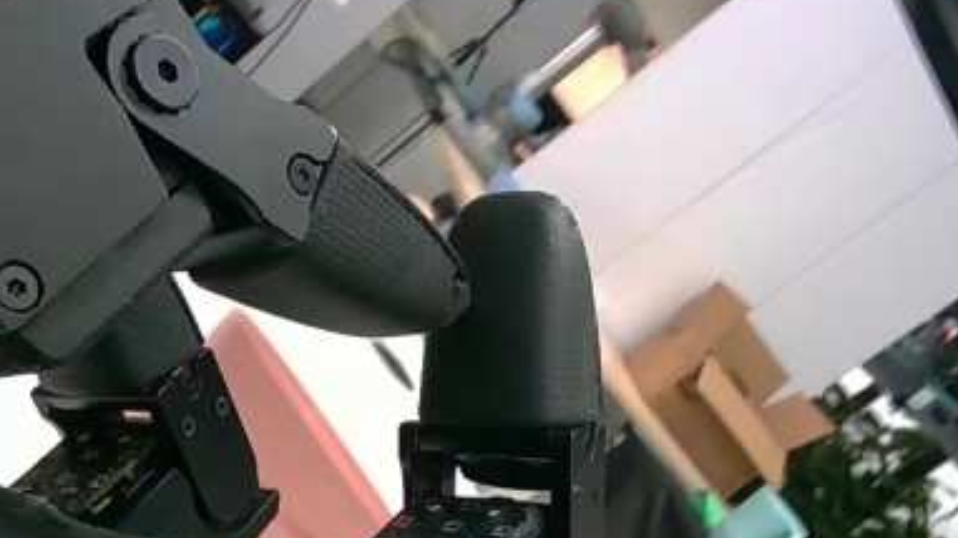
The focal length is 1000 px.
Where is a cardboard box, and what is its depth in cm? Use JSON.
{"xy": [707, 375], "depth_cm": 227.3}
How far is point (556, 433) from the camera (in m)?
0.14
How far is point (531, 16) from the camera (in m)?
4.36
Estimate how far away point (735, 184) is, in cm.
244.4
